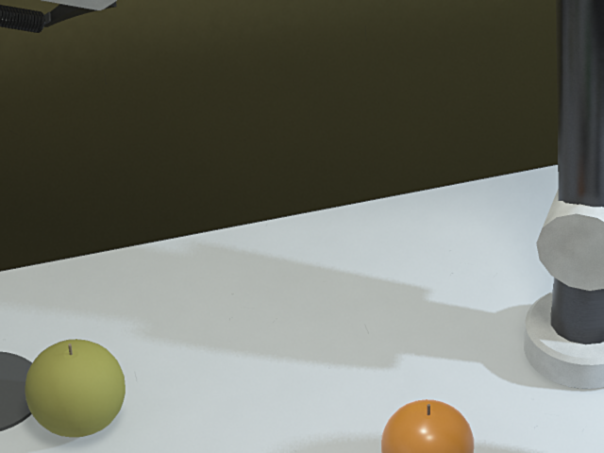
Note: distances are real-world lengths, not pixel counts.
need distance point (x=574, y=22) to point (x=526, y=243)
0.39 meters.
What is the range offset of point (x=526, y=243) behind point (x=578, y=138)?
0.29 meters.
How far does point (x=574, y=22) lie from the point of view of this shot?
1.40 meters.
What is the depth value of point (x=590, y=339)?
1.58 meters.
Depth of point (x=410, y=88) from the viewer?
2.02 meters.
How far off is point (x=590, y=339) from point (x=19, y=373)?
0.49 meters.
